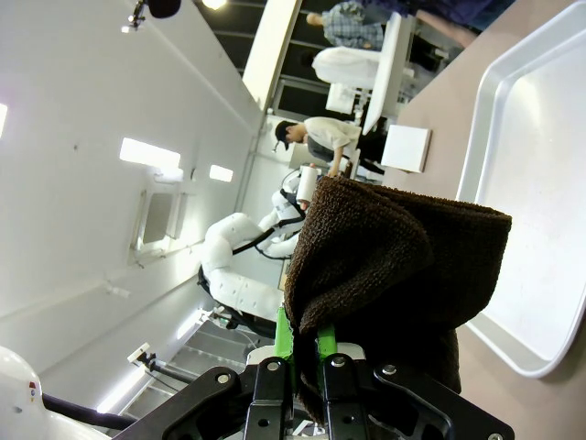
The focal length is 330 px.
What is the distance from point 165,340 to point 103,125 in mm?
2976

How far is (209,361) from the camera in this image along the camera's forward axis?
446.4cm

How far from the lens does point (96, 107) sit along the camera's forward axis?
1914mm

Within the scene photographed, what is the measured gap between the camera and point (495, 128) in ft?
1.35

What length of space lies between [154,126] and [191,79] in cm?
76.9

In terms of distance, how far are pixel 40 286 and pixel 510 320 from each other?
7.752 ft

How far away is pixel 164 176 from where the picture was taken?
10.392 ft

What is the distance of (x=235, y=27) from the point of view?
15.676 feet

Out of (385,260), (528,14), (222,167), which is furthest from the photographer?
(222,167)

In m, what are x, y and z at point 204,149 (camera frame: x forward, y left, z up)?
(3.940, 1.074, 0.924)

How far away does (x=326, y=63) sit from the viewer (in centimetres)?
327.8

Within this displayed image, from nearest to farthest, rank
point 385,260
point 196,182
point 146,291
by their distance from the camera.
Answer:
point 385,260, point 146,291, point 196,182

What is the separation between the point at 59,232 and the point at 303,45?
4797 mm

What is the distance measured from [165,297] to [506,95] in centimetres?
402.7

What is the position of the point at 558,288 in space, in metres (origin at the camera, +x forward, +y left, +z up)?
(0.229, -0.237, -0.056)

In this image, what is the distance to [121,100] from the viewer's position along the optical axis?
7.095 ft

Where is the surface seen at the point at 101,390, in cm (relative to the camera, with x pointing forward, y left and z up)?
(256.9, 183.2, -157.9)

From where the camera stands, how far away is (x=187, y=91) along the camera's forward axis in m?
3.12

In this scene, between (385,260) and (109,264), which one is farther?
(109,264)

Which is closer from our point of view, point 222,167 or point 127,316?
point 127,316

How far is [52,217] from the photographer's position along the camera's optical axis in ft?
5.75

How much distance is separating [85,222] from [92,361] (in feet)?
4.19

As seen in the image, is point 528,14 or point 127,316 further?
point 127,316
